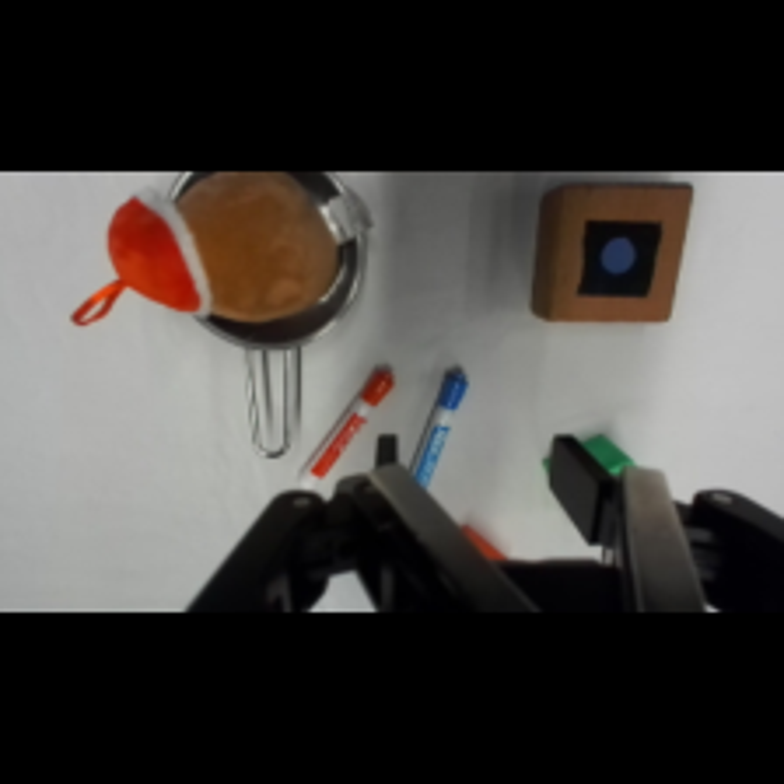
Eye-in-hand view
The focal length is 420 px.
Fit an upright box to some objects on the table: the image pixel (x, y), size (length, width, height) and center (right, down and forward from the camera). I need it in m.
1. wooden box: [603, 253]; [0.091, 0.085, 0.039]; [0.148, -0.096, 0.302] m
2. blue marker: [453, 390]; [0.109, 0.022, 0.016]; [0.038, 0.035, 0.352] m

